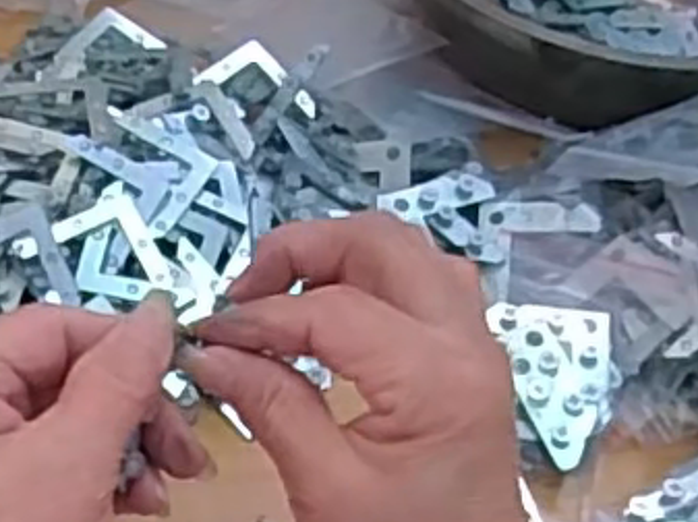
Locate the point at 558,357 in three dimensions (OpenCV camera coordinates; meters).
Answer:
(0.073, 0.034, 0.418)

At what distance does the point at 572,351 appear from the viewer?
0.421 metres

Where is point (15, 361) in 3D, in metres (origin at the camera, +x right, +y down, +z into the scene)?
(-0.080, 0.024, 0.277)

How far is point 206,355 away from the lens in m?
0.303

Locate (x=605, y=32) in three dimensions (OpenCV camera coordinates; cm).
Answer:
(13.0, -11.6, 60.5)

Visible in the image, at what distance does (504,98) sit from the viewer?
1.769 feet

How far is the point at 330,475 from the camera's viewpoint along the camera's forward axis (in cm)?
28.6

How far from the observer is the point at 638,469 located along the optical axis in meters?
0.415

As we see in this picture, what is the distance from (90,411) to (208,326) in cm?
4.9

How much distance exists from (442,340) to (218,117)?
198mm

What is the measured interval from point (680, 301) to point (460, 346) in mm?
167

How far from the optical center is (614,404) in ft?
1.381

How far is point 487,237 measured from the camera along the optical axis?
1.520ft

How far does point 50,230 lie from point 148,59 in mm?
117

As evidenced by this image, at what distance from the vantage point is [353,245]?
0.995 feet

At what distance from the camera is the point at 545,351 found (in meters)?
0.419

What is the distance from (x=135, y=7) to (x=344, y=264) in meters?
0.293
